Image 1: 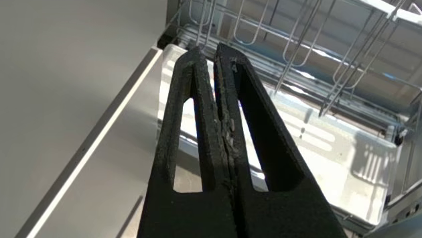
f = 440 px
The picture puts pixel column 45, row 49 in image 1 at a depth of 23 centimeters.
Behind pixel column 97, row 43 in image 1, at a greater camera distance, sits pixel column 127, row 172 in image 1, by 26 centimeters.
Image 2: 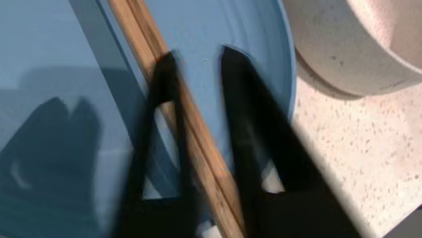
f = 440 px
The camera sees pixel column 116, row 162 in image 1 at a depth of 50 centimeters.
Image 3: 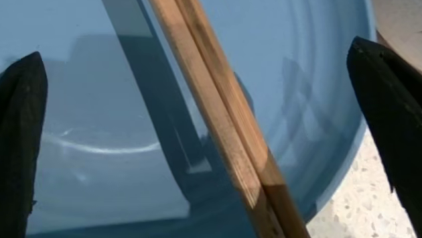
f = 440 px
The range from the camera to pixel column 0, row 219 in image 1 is 29 centimeters.
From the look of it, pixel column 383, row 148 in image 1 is 74 centimeters from the camera.
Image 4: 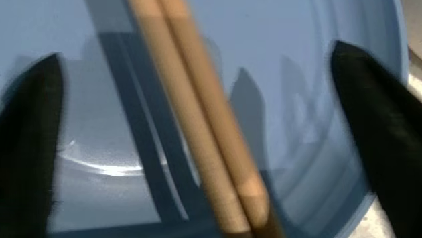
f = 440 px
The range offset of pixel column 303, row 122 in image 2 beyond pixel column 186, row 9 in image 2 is 3 centimeters.
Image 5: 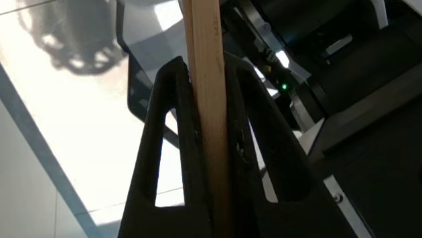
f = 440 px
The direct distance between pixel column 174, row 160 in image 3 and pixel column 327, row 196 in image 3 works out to 5 centimeters.
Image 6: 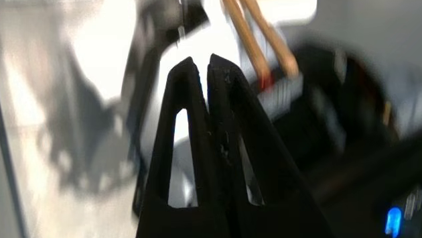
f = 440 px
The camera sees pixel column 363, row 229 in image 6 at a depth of 40 centimeters.
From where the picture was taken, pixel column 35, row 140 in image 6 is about 87 centimeters away.
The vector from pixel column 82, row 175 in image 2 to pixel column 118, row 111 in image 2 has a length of 3 centimeters.
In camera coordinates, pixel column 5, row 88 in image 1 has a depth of 21 centimeters.
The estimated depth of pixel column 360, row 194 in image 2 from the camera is 27 centimeters.
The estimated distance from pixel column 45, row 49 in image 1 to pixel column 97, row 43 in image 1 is 7 centimeters.
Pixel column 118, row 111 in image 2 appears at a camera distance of 19 centimeters.
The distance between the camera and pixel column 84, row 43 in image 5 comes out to 81 centimeters.
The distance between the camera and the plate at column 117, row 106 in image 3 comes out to 15 centimeters.
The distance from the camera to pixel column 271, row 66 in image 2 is 23 centimeters.
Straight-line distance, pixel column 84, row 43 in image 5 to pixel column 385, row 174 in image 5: 64 centimeters.
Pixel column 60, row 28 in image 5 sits 77 centimeters from the camera.
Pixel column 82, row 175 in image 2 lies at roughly 17 centimeters from the camera.
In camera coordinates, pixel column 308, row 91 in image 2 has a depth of 27 centimeters.
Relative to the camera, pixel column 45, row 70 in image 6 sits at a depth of 82 centimeters.
